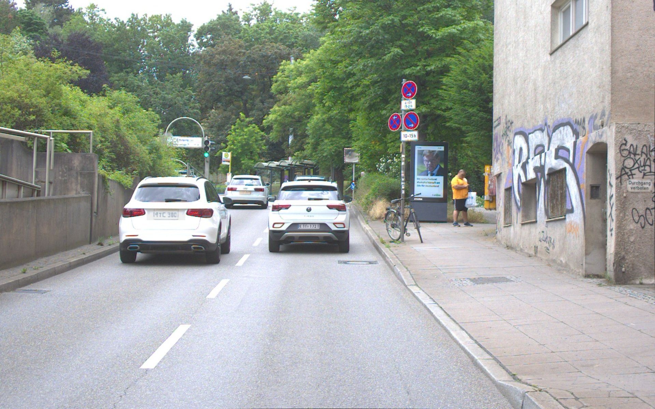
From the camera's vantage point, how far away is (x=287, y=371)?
9.68m

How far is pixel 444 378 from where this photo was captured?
9.35 m

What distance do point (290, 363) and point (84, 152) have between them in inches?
671

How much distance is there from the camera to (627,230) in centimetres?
1565

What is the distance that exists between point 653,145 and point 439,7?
22.7 m

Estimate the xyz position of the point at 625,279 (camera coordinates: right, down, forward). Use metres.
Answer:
(4.03, 1.05, 15.66)

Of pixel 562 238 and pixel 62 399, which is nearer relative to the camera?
pixel 62 399

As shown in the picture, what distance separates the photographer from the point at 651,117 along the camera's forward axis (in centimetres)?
1604

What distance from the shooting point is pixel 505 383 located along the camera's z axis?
8937 mm

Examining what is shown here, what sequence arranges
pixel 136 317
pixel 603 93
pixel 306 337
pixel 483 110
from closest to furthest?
pixel 306 337 < pixel 136 317 < pixel 603 93 < pixel 483 110

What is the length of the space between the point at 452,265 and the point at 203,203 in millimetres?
4569

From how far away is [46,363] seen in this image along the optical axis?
33.0 ft

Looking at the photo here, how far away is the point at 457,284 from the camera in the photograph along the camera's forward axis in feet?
57.4

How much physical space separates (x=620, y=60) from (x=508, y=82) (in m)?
9.36

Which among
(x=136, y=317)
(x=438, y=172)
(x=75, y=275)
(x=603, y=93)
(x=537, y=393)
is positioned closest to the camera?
(x=537, y=393)

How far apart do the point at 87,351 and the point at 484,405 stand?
4.15m

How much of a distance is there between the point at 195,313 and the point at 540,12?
35.3 feet

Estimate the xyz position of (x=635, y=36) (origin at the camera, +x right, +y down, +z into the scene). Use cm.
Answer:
(427, -225, 1610)

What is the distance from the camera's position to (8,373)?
9458 millimetres

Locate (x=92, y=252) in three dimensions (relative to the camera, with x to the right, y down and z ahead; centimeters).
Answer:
(-442, 98, 2225)

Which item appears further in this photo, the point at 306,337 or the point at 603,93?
the point at 603,93

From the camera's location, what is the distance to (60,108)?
85.0ft

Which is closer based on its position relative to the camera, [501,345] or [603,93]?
[501,345]
